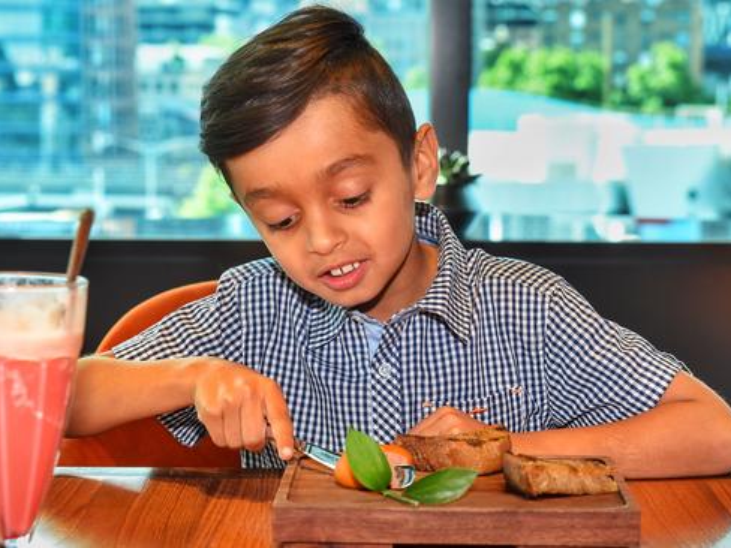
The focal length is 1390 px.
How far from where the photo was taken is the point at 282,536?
1113 mm

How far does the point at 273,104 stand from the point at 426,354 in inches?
16.7

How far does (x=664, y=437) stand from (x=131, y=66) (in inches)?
110

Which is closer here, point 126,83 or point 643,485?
point 643,485

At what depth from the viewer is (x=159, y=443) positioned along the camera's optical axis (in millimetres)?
1809

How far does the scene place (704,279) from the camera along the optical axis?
3586 mm

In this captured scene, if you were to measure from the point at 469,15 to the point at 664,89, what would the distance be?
1.90ft

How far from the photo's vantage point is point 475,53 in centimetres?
389

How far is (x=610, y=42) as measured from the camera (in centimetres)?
389

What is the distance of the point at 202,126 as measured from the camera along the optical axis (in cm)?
166

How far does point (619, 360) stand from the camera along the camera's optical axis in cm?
171

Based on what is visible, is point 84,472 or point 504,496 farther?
point 84,472

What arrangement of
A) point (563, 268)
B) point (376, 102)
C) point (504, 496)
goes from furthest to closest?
point (563, 268) → point (376, 102) → point (504, 496)

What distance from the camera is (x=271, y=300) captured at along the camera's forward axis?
188cm

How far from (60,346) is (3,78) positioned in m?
3.12

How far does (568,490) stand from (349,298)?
20.4 inches

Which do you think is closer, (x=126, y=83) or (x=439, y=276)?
(x=439, y=276)

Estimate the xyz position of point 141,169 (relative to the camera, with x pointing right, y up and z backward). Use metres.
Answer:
(-0.64, 0.30, -3.97)

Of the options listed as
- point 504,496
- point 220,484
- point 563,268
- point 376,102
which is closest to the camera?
point 504,496

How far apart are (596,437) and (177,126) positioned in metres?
2.64

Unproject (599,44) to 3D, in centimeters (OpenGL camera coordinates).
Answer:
(66, 64, -390)

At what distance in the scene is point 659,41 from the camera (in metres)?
3.89

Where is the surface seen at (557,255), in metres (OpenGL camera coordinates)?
(0.49, 0.05, -3.53)
